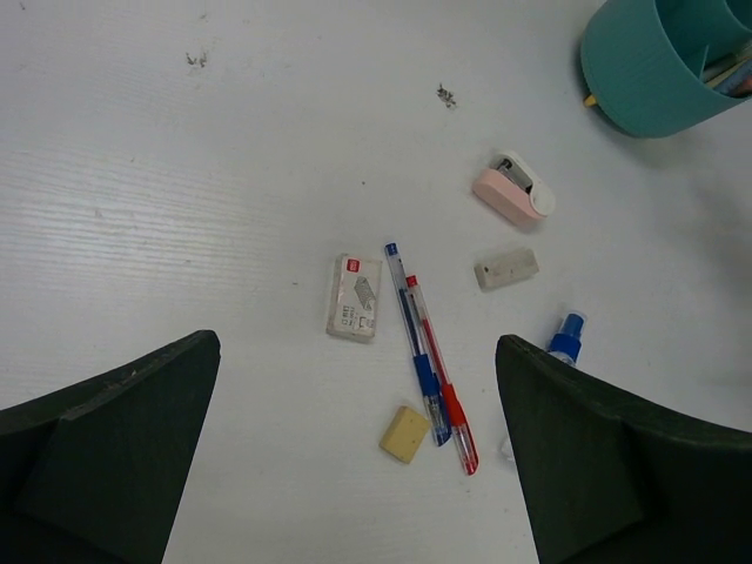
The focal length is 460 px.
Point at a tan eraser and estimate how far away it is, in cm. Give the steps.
Position in the image: (405, 434)
Opposite edges: (392, 455), (418, 412)
Span in the image = √((418 − 392)² + (455 − 412)²) = 50 px
Physical span ≈ 3.3 cm
Distance = focal length × physical span ÷ span in the image = 460 × 3.3 ÷ 50 = 30.4 cm
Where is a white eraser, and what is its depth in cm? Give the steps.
Position in the image: (355, 297)
Opposite edges: (349, 337), (358, 257)
Span in the image = √((358 − 349)² + (337 − 257)²) = 81 px
Physical span ≈ 5.5 cm
Distance = focal length × physical span ÷ span in the image = 460 × 5.5 ÷ 81 = 31.2 cm
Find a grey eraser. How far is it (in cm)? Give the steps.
Position in the image: (505, 268)
Opposite edges: (501, 253), (511, 285)
Span in the image = √((511 − 501)² + (285 − 253)²) = 34 px
Physical span ≈ 2.6 cm
Distance = focal length × physical span ÷ span in the image = 460 × 2.6 ÷ 34 = 35.2 cm
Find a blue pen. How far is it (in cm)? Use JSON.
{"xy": [411, 341], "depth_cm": 33.5}
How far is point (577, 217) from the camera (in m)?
0.418
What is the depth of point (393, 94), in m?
0.370
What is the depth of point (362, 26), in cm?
37.2
